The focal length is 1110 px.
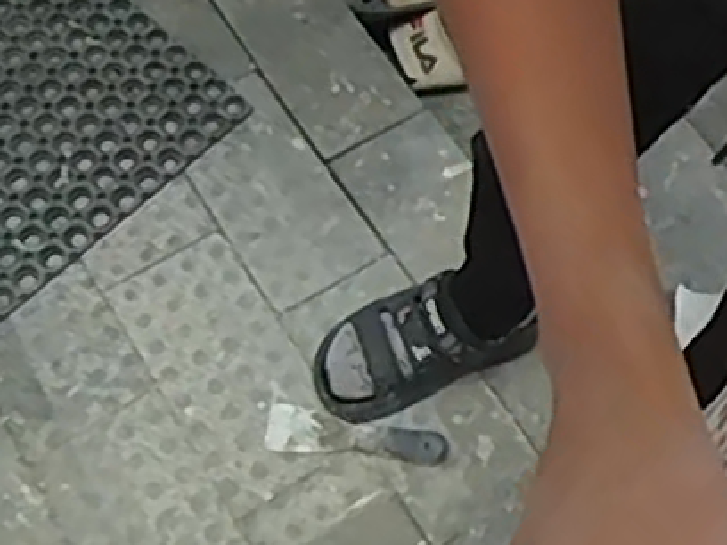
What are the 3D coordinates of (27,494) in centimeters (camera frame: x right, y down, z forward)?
(-35.7, 23.4, 119.6)

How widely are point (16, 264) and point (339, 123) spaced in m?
0.42

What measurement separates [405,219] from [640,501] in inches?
41.66

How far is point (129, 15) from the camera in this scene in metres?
1.44

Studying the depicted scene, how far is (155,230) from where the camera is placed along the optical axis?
131.4 centimetres

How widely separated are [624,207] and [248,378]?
0.97 metres

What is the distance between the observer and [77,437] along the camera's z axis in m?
1.22

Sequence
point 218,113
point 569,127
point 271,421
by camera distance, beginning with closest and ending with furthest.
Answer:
point 569,127
point 271,421
point 218,113

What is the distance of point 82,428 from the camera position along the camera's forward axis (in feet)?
3.99

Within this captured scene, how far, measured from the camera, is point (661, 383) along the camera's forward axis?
297 mm

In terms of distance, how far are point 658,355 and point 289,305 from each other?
3.275 feet

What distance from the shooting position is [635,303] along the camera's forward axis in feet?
0.99

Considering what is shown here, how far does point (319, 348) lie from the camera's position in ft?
4.10

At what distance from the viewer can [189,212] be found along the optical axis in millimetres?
1322

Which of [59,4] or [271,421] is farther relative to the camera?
[59,4]

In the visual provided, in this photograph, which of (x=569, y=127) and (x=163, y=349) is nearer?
(x=569, y=127)

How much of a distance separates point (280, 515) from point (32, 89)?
2.031 ft

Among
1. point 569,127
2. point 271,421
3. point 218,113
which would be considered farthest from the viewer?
point 218,113

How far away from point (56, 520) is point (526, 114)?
0.98 metres

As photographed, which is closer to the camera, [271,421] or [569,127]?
[569,127]

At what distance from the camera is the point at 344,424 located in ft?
3.99

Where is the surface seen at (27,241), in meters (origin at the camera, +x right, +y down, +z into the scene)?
(-0.395, -0.038, 1.304)

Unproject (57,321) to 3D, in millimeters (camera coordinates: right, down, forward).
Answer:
(-348, 55, 1268)
